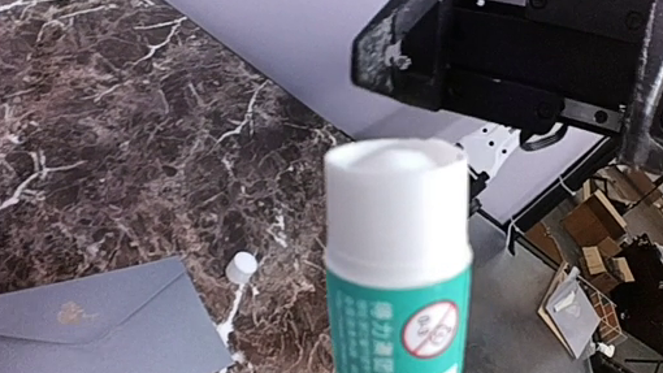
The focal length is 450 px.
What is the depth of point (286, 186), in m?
0.536
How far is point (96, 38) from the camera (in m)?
0.470
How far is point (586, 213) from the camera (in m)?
3.488
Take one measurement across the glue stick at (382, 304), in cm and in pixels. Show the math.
Real size ≈ 2.2 cm
Edge pixels: (328, 305), (470, 303)
Size in the image = √((470 − 328)² + (305 − 303)²) = 142 px
